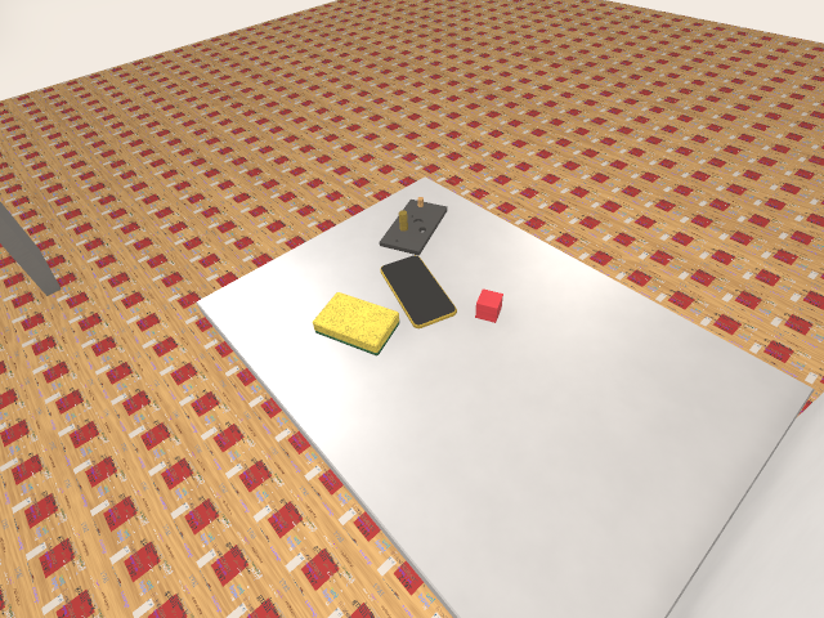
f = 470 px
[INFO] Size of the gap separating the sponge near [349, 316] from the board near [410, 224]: 6 in
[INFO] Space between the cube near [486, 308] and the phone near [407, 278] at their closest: 1 in
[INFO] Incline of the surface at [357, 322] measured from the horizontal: 0°
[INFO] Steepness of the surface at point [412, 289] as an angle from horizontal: 0°
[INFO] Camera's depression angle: 47°
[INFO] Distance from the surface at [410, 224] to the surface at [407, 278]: 6 in
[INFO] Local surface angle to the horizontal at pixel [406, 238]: 0°
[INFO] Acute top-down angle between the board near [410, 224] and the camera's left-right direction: 67°
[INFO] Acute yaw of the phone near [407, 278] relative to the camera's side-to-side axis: 66°
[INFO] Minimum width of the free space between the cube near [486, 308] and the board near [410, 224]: 6 in
